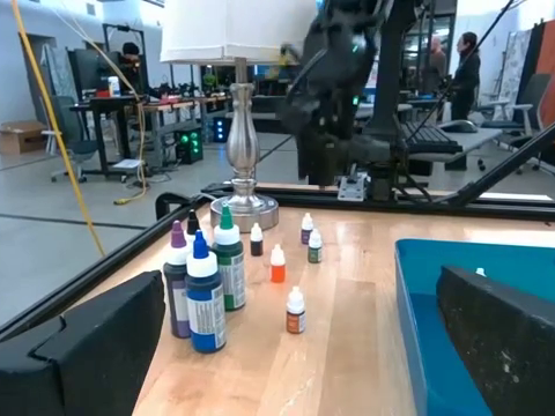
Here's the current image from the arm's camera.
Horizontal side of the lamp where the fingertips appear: right
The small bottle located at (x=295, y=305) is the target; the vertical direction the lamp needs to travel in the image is down.
